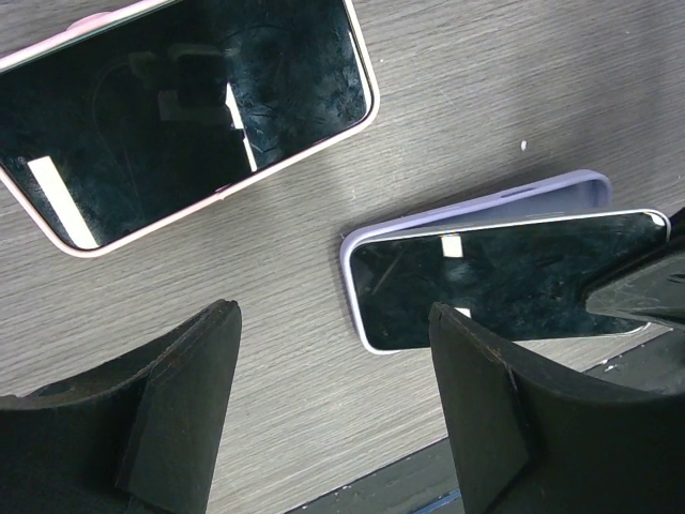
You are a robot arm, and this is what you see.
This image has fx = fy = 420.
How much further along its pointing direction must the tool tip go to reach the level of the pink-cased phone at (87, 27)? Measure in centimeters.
About 7.4 centimeters, forward only.
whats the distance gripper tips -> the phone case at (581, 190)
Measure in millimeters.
It's 159 millimeters.
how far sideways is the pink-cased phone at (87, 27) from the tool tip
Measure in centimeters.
Looks like 8.6 centimeters left.
